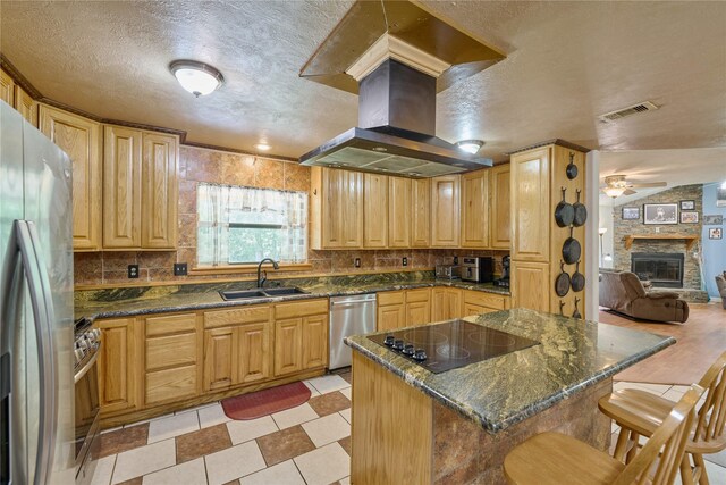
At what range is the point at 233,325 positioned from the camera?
113 inches

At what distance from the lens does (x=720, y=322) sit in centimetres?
578

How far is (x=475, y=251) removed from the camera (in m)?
4.58

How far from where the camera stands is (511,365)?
1.43 m

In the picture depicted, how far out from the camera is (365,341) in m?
1.74

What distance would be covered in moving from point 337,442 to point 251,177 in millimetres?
2666

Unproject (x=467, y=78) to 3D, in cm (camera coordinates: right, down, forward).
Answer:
(61, -94, 189)

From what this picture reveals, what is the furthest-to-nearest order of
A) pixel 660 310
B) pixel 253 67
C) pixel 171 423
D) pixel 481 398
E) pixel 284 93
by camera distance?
pixel 660 310, pixel 171 423, pixel 284 93, pixel 253 67, pixel 481 398

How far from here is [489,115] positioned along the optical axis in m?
2.46

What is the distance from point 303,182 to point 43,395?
10.5ft

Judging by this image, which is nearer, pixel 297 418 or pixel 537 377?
pixel 537 377

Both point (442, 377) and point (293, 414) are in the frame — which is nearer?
point (442, 377)

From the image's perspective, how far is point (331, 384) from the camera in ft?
10.6

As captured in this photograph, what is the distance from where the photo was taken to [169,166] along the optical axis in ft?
9.43

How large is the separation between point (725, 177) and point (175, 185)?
30.0ft

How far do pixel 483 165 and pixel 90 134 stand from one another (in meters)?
2.84

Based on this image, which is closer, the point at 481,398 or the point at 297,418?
the point at 481,398

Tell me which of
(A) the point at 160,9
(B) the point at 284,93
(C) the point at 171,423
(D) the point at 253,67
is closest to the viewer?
(A) the point at 160,9

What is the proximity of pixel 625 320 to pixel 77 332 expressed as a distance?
7477mm

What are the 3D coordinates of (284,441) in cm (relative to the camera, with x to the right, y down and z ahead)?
(-56, 141, 232)

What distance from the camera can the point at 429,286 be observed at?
4.07 m

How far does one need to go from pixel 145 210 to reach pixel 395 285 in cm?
263

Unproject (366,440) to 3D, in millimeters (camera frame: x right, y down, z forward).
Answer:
(20, 1016, 1688)
